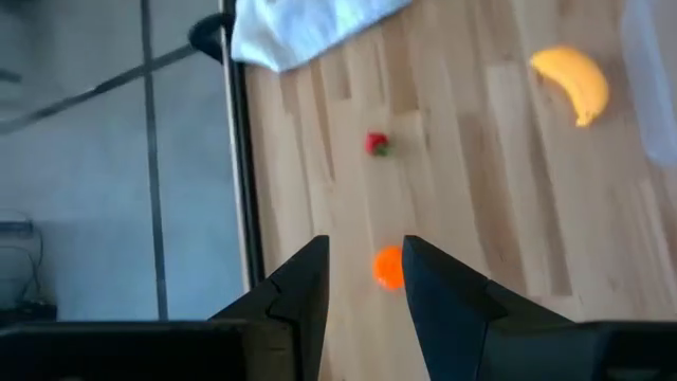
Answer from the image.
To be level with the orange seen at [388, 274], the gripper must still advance 27.7 cm.
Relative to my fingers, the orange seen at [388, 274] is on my right.
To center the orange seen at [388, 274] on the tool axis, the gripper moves 4.9 cm to the right and 18.9 cm down.
